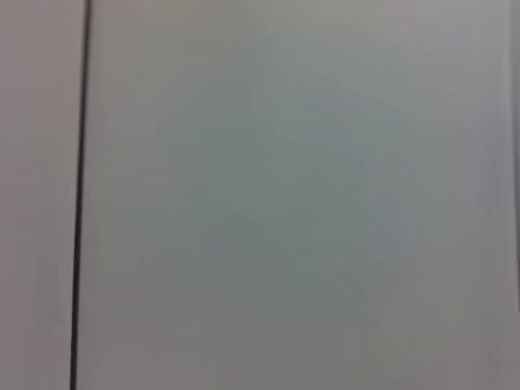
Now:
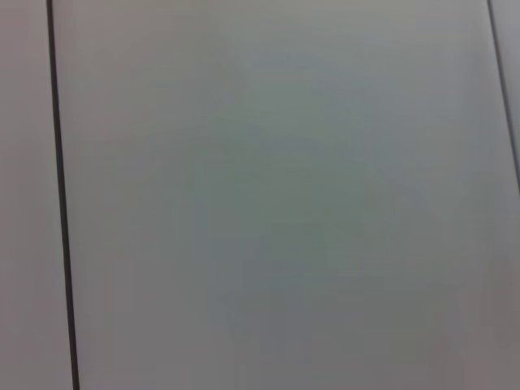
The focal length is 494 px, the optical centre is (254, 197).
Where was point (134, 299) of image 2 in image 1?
[141, 371]
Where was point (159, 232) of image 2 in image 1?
[175, 300]
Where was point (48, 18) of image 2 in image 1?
[88, 61]
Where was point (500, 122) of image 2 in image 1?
[512, 203]
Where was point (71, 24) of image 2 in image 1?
[111, 70]
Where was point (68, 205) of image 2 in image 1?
[86, 268]
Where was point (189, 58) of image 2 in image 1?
[227, 116]
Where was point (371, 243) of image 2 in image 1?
[379, 320]
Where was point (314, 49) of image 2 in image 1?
[349, 116]
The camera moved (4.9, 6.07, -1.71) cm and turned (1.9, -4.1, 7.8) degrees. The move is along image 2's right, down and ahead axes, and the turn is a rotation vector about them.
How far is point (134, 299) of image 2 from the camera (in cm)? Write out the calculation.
Match in image 1: (141, 371)
Lens distortion: small
Corrected for the turn = (141, 371) rotated by (-1.9, 4.1, -7.8) degrees = (202, 399)
Shift in y = 399 - 299 = 100 px
Pixels from centre = 399 - 197 = 202 px
Depth = (focal length · move down - pixels from centre · move ahead) / shift = (494 · 6.07 - 202 · (-1.71)) / 100 = (2998.58 - (-345.42)) / 100 = 3344 / 100 = 33.4 cm
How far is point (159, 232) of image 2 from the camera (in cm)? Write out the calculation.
Match in image 1: (175, 300)
Lens distortion: small
Corrected for the turn = (175, 300) rotated by (-1.9, 4.1, -7.8) degrees = (226, 324)
Shift in y = 324 - 232 = 92 px
Pixels from centre = 324 - 197 = 127 px
Depth = (focal length · move down - pixels from centre · move ahead) / shift = (494 · 6.07 - 127 · (-1.71)) / 92 = (2998.58 - (-217.17)) / 92 = 3215.75 / 92 = 35.0 cm
